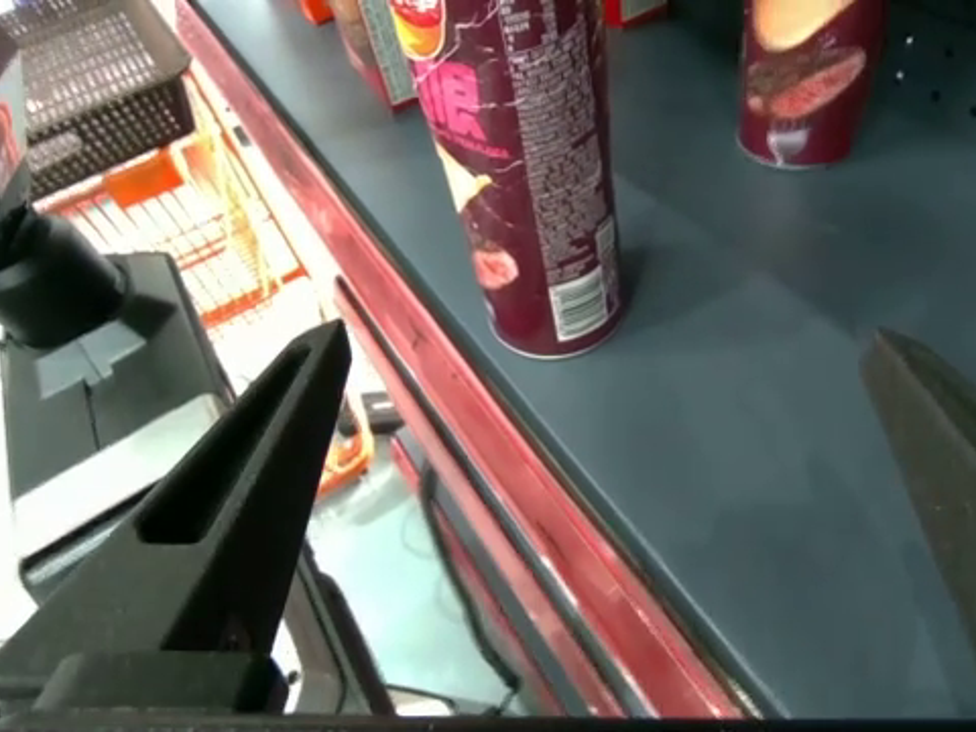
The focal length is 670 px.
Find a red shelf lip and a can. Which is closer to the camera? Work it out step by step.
Red shelf lip: at (680, 690), depth ~ 23.2 cm
Can: at (812, 47), depth ~ 32.9 cm
Comparison: 23.2 < 32.9
Closer: red shelf lip
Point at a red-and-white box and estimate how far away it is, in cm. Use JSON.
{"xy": [387, 80], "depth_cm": 45.3}
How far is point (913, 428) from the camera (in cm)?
10.4
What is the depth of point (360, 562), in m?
1.231
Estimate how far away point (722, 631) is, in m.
0.224
